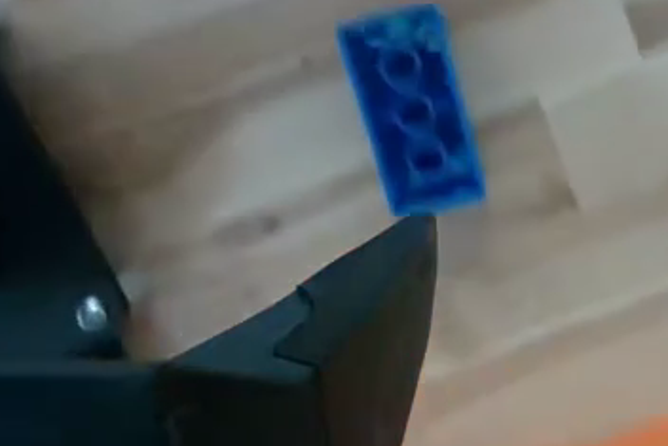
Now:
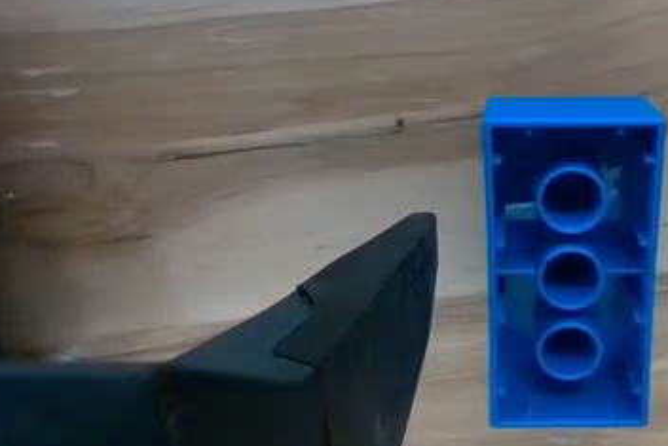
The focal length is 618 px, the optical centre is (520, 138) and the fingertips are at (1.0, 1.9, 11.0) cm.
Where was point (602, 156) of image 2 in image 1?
[410, 40]
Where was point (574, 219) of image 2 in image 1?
[405, 81]
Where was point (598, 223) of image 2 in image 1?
[419, 78]
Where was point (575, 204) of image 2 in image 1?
[404, 71]
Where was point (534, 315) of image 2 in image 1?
[401, 148]
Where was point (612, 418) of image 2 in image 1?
[461, 199]
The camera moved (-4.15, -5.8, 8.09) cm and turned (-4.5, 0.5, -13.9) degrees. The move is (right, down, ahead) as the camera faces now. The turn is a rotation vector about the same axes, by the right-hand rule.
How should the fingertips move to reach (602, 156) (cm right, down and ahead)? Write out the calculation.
Same point in image 1: (410, 40)
Lens distortion: small
Without the rotation = (410, 40) rotated by (4.5, -0.5, 13.9) degrees = (436, -35)
Disparity in y = -35 - 156 = -191 px
Pixels from centre = -35 - 138 = -173 px
Depth = (focal length · move down - pixels from centre · move ahead) / disparity = (618 · (-5.8) - (-173) · 8.09) / (-191) = (-3584.4 - (-1399.57)) / (-191) = -2184.83 / (-191) = 11.4 cm
Right of the camera = (x - centre x) · depth / focal length = (602 - 520) · 11.4 / 618 = 1.5 cm
Down from the camera = (y - centre y) · depth / focal length = (156 - 138) · 11.4 / 618 = 0.3 cm
Offset = (right, down, depth) - fingertips = (1.5, 0.3, 11.4) - (1.0, 1.9, 11.0) = (0.5, -1.6, 0.4) cm
Is that point where the fingertips would close? maybe
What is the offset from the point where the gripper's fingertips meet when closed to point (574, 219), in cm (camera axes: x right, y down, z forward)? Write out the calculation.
Same point in image 1: (405, 81)
Lens distortion: small
Without the rotation = (405, 81) rotated by (4.5, -0.5, 13.9) degrees = (421, 5)
Disparity in y = 5 - 219 = -214 px
Pixels from centre = 5 - 138 = -133 px
Depth = (focal length · move down - pixels from centre · move ahead) / disparity = (618 · (-5.8) - (-133) · 8.09) / (-214) = (-3584.4 - (-1075.97)) / (-214) = -2508.43 / (-214) = 11.7 cm
Right of the camera = (x - centre x) · depth / focal length = (574 - 520) · 11.7 / 618 = 1.0 cm
Down from the camera = (y - centre y) · depth / focal length = (219 - 138) · 11.7 / 618 = 1.5 cm
Offset = (right, down, depth) - fingertips = (1.0, 1.5, 11.7) - (1.0, 1.9, 11.0) = (0.0, -0.4, 0.7) cm
Is that point where the fingertips would close? maybe
